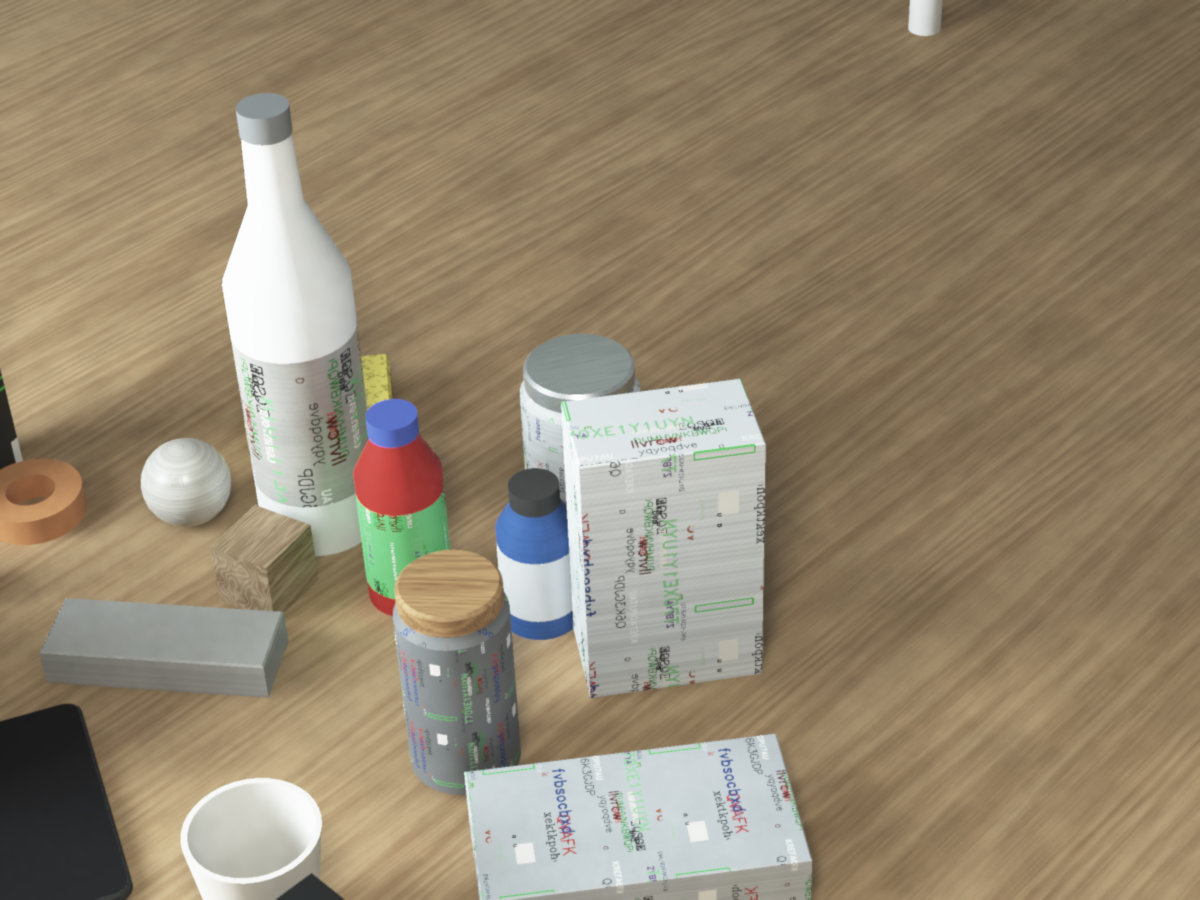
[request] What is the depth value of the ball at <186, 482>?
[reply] Approximately 4.6 feet.
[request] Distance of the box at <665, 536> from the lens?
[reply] Somewhere near 4.0 feet.
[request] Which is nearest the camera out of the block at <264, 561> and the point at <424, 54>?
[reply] The block at <264, 561>, by the look of it.
